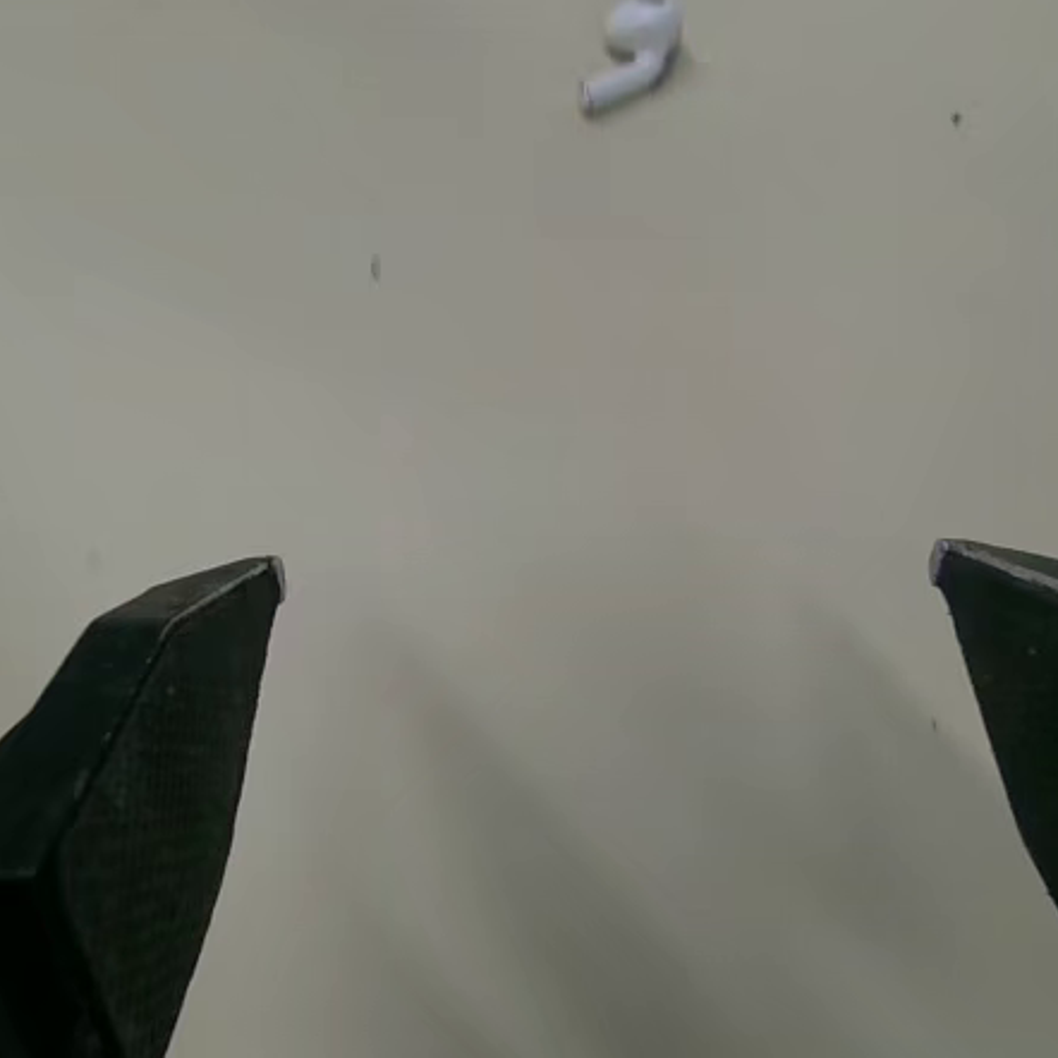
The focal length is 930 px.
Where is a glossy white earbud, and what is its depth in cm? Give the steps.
Position in the image: (642, 34)
Endpoints: (607, 47), (665, 69)
Span in the image = sqrt((665 - 607)^2 + (69 - 47)^2) = 62 px
Physical span: about 1.5 cm
Distance from the camera = focal length * physical span / span in the image = 930 * 1.5 / 62 = 22.5 cm
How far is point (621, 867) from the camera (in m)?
0.13
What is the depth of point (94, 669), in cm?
6.9
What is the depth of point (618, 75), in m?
0.22
